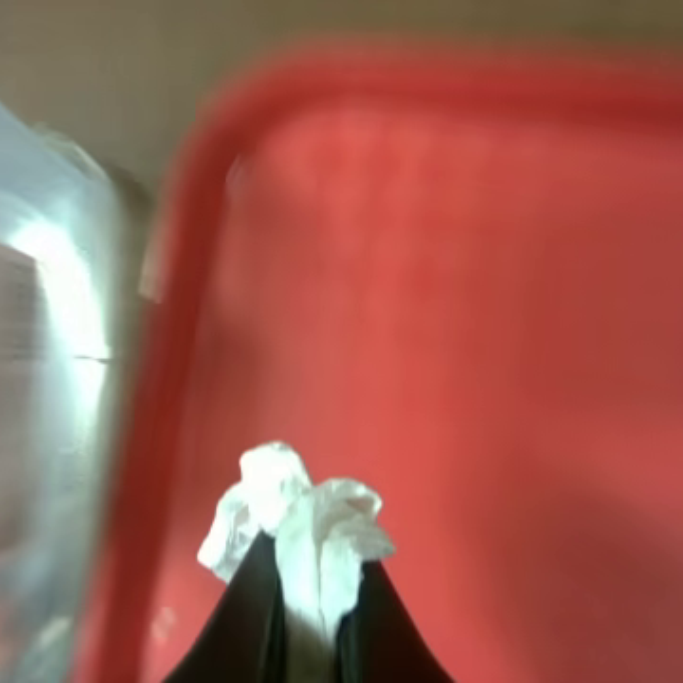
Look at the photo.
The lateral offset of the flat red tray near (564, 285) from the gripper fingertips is 6.8 centimeters to the right.
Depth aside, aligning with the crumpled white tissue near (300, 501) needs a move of 0.2 centimeters to the left and 1.0 centimeters up.
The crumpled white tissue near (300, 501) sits 9.2 centimeters from the camera.
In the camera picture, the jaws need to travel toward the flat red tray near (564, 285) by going up.
